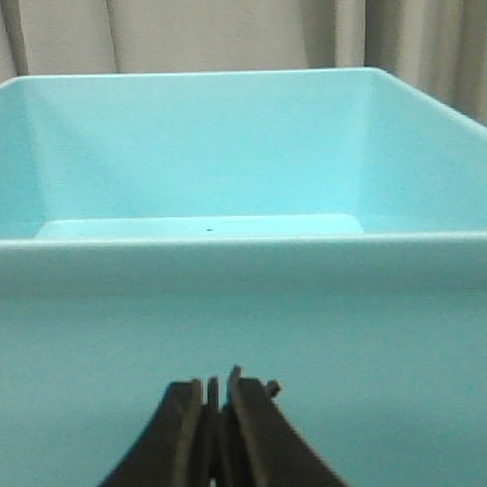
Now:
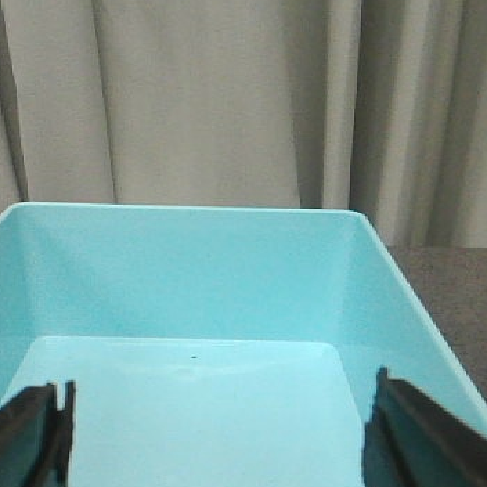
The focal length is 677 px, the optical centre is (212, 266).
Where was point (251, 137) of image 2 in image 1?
[260, 38]
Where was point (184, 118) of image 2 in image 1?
[190, 21]
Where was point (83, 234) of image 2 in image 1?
[90, 107]
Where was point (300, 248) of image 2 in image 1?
[316, 111]
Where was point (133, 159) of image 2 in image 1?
[140, 69]
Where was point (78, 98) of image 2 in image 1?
[80, 1]
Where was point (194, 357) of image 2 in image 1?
[210, 232]
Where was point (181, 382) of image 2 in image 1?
hidden
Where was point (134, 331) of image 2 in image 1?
[147, 212]
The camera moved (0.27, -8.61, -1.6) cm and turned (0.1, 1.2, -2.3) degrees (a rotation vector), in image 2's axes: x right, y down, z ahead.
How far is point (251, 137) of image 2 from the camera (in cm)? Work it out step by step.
Match in image 1: (260, 38)
Lens distortion: small
Corrected for the turn = (260, 38) rotated by (-0.1, -1.2, 2.3) degrees = (255, 41)
Parallax in y = 41 − 137 = -96 px
Pixels from centre = 41 − 266 = -225 px
Depth = (focal length × move down − pixels from centre × move ahead) / parallax = (677 × (-8.61) − (-225) × (-1.6)) / (-96) = (-5828.97 − 360) / (-96) = -6188.97 / (-96) = 64.5 cm
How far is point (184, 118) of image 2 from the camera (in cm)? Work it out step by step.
Match in image 1: (190, 21)
Lens distortion: small
Corrected for the turn = (190, 21) rotated by (-0.1, -1.2, 2.3) degrees = (186, 21)
Parallax in y = 21 − 118 = -97 px
Pixels from centre = 21 − 266 = -245 px
Depth = (focal length × move down − pixels from centre × move ahead) / parallax = (677 × (-8.61) − (-245) × (-1.6)) / (-97) = (-5828.97 − 392) / (-97) = -6220.97 / (-97) = 64.1 cm
